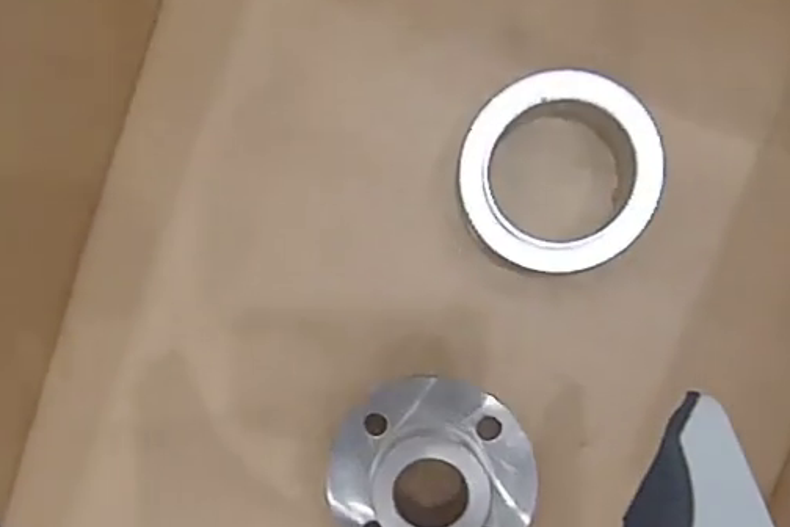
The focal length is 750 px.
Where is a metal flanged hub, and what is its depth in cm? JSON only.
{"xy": [434, 466], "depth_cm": 20.6}
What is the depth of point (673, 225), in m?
0.192
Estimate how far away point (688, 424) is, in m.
0.105
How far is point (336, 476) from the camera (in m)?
0.208
